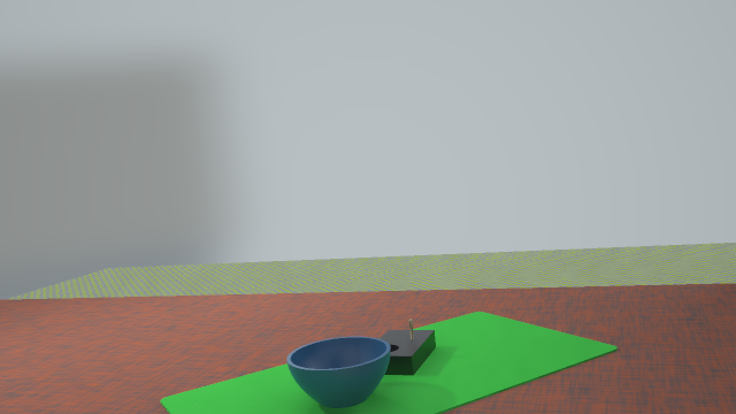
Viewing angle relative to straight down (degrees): 84 deg
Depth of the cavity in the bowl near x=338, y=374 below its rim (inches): 2.3 inches
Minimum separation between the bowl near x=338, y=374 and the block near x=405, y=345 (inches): 1.1 inches
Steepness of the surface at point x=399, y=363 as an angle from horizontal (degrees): 90 deg
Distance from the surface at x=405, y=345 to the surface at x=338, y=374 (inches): 7.7 inches
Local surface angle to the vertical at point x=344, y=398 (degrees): 39 deg
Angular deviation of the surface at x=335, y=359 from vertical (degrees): 27 deg
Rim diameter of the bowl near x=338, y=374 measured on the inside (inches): 4.9 inches
